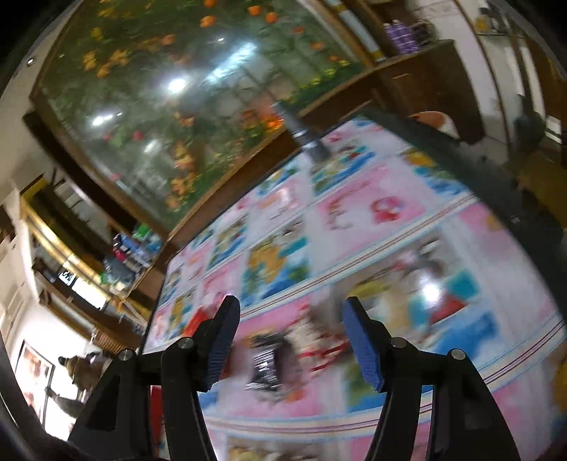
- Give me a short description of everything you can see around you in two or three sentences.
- My two black gripper fingers are over a table with a pink, blue and yellow patterned covering, and a few small items, including a black one and a red-and-white one, lie near the fingers. Beyond the table is a large glass-like panel with orange and yellow leaf or flower shapes and bright reflections. The room is tilted in my view, with more furniture and clutter at the left and upper right.
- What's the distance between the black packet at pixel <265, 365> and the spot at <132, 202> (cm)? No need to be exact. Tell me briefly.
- About 165 centimeters, straight-line.
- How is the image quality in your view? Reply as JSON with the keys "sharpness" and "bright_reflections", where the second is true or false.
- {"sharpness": "somewhat blurry", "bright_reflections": true}
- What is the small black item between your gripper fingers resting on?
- The patterned table covering
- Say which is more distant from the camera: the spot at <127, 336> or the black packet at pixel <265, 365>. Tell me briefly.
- Farther: the spot at <127, 336>
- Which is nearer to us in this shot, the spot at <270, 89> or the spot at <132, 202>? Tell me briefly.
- The spot at <270, 89>, by the look of it.
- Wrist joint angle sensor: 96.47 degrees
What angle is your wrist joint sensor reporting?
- 96.47 degrees
